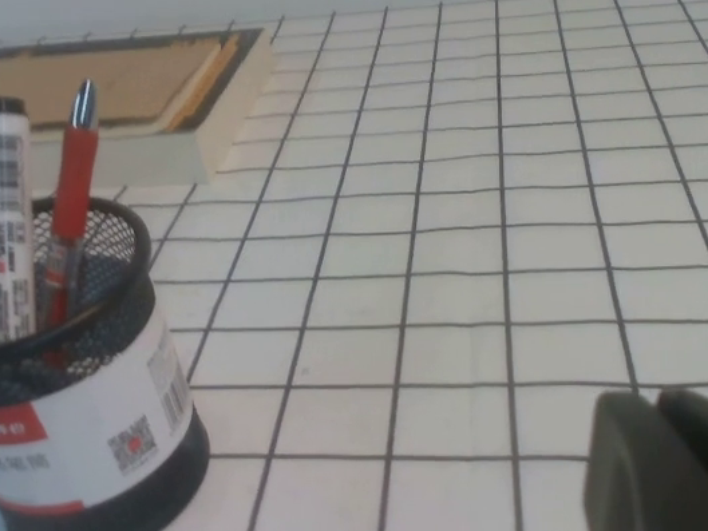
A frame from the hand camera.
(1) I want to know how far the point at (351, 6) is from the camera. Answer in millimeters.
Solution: 744 millimeters
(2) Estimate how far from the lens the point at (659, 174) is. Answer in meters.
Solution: 0.449 meters
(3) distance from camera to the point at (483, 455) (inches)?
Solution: 12.0 inches
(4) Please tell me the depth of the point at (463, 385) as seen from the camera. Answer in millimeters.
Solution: 335 millimeters
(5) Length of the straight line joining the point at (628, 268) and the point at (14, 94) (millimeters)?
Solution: 422 millimeters
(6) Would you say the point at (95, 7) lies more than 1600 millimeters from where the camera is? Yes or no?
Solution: No
